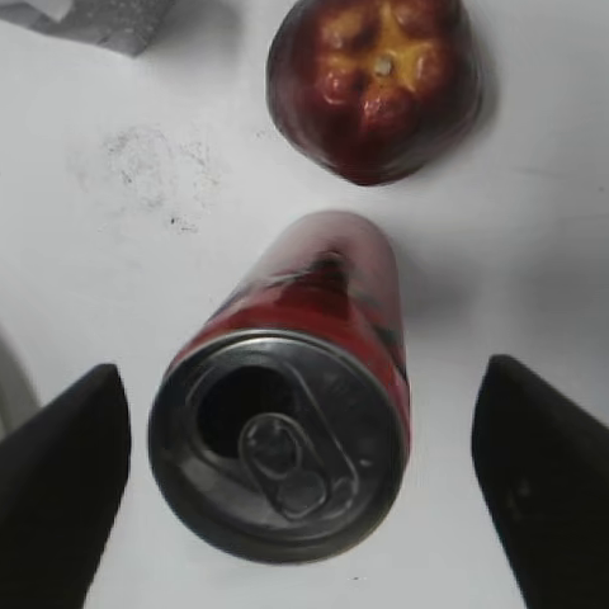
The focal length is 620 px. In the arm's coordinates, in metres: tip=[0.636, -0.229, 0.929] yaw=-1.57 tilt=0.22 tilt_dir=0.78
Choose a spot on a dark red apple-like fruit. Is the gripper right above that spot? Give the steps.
Dark red apple-like fruit: pixel (373, 79)
Going straight down, the gripper lands at: (306, 402)
Error right in the image ~ 0.009 m
Error up in the image ~ 0.065 m
Image right, in the arm's axes = (cos(yaw), sin(yaw)) = (cos(-1.57), sin(-1.57)) = (0.001, -1.000)
Image up, in the arm's axes = (-sin(yaw), cos(yaw)) = (1.000, 0.001)
Move = error right * image right + error up * image up = 0.009 * (0.001, -1.000) + 0.065 * (1.000, 0.001) = (0.065, -0.009) m
Goal = tip + move = (0.636, -0.229) + (0.065, -0.009) = (0.701, -0.238) m
Distance to move = sqrt(0.065**2 + (-0.009)**2) = 0.066 m
Lined up (within 0.02 m)? 0.066 >= 0.02, so no
